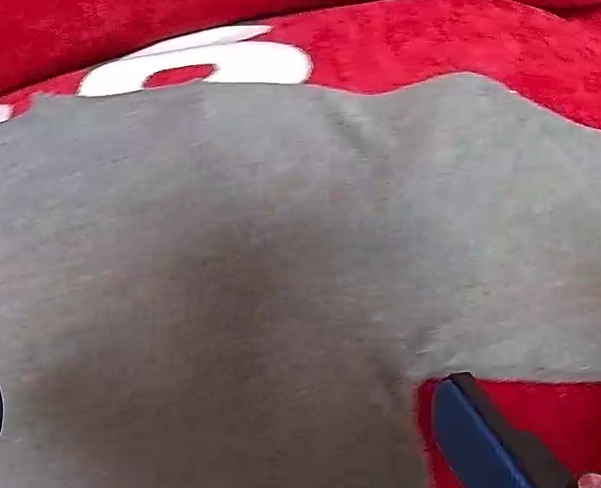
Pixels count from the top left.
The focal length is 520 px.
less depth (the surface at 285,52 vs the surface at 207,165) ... The surface at 207,165.
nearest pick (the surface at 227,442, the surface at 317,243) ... The surface at 227,442.
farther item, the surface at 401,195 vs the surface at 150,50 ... The surface at 150,50.
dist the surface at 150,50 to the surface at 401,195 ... 207 mm.
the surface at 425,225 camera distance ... 199 mm.
